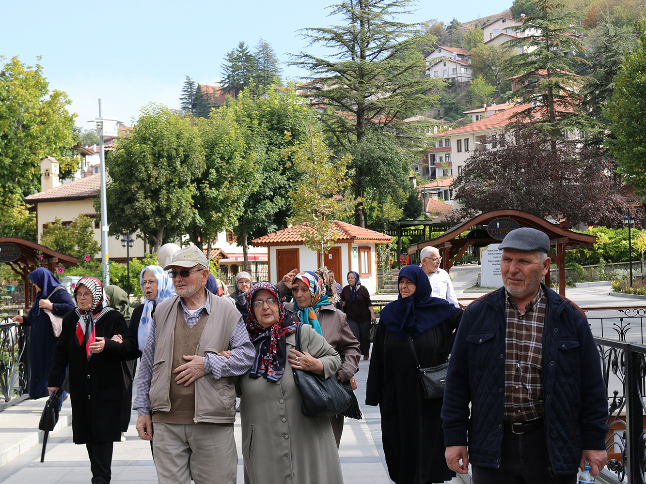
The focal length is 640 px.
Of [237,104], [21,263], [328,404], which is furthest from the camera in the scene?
[237,104]

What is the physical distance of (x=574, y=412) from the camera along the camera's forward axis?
3.05 m

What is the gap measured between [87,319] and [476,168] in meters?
35.5

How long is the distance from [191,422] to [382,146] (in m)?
37.6

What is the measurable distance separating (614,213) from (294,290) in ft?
122

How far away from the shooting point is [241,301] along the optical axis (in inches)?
366

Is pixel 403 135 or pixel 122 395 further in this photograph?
pixel 403 135

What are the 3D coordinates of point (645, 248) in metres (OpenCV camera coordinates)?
(19.06, 0.39, 37.84)

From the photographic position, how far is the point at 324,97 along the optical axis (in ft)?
132

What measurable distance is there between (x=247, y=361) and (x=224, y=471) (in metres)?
0.70

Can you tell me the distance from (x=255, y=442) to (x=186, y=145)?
109 feet

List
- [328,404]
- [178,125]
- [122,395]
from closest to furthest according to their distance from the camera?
[328,404], [122,395], [178,125]

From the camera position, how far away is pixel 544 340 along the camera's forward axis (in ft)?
10.1

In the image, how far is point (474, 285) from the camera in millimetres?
35679

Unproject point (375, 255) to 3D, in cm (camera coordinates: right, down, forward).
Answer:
(307, 81, 3776)

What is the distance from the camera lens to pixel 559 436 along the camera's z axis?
3002mm

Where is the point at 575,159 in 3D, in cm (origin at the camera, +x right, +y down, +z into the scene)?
(1548, -506, 3924)

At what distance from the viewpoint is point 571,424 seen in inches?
119

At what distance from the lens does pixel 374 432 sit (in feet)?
25.6

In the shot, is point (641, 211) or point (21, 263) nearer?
point (21, 263)

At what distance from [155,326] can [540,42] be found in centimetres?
4711

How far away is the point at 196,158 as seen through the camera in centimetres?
3591

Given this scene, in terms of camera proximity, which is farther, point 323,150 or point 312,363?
point 323,150
